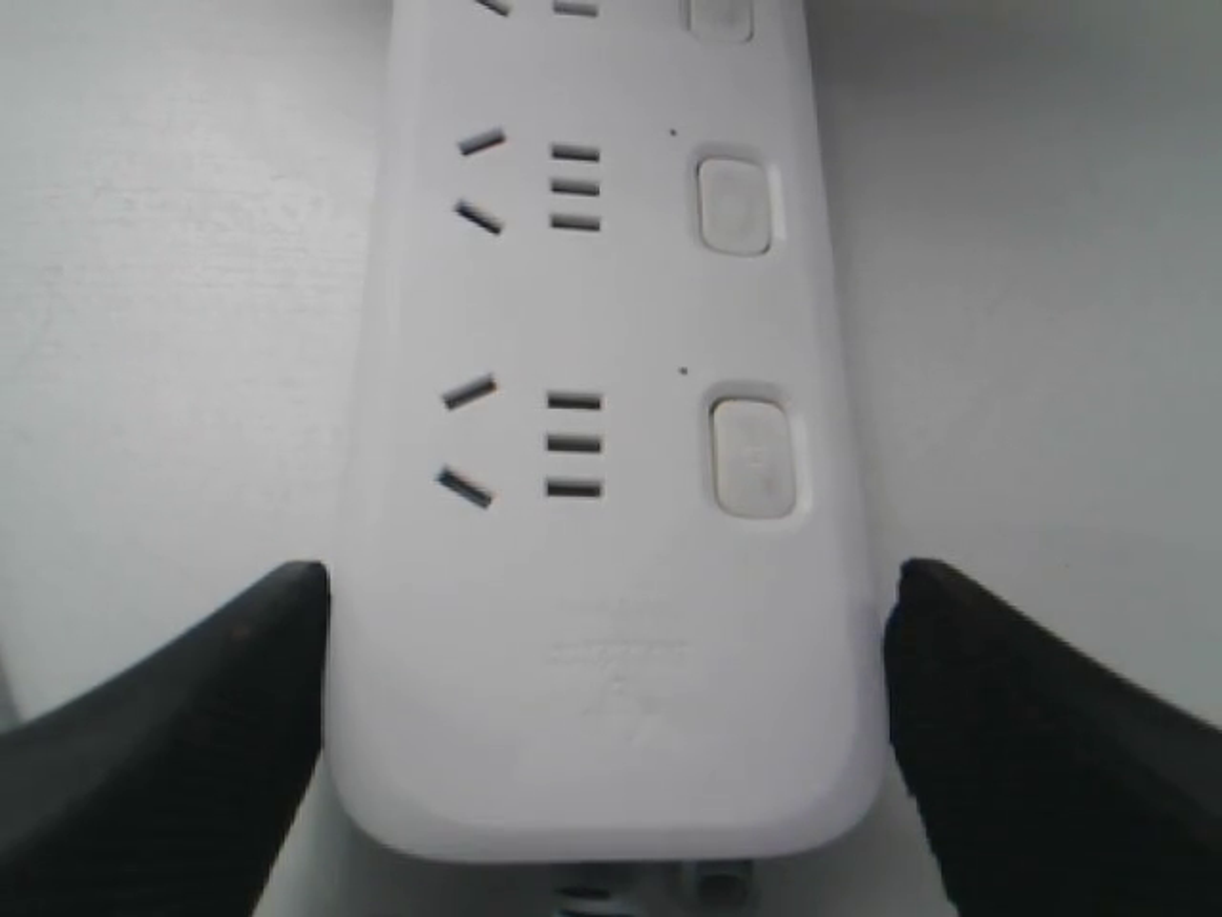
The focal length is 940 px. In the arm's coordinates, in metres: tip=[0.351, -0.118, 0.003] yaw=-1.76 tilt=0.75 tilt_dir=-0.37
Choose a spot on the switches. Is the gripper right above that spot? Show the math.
Switches: at (753, 455)
Going straight down, the gripper lands at: (620, 666)
Error right in the image ≈ 0.016 m
Error up in the image ≈ 0.025 m
Image right, in the arm's axes = (cos(yaw), sin(yaw)) = (cos(-1.76), sin(-1.76)) = (-0.188, -0.982)
Image up, in the arm's axes = (-sin(yaw), cos(yaw)) = (0.982, -0.188)
Move = error right * image right + error up * image up = 0.016 * (-0.188, -0.982) + 0.025 * (0.982, -0.188) = (0.022, -0.020) m
Target = tip + move = (0.351, -0.118) + (0.022, -0.020) = (0.373, -0.138) m
Distance to move = sqrt(0.022^2 + (-0.020)^2) = 0.030 m
Lined up (within 0.02 m)? 0.030 >= 0.02, so no
